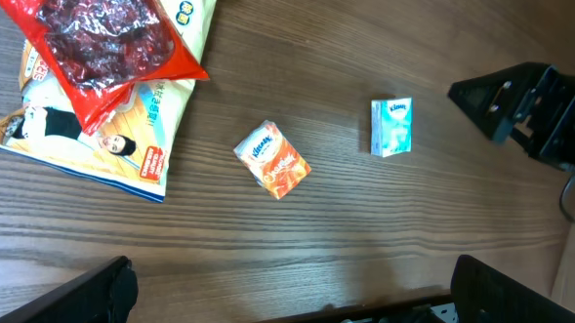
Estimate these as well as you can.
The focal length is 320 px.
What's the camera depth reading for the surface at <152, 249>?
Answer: 33 centimetres
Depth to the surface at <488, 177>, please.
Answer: 56 centimetres
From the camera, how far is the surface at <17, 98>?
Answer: 26 centimetres
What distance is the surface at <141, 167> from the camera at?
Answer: 26 centimetres
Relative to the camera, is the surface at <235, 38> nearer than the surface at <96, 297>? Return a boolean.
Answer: false
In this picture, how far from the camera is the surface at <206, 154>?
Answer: 33 centimetres
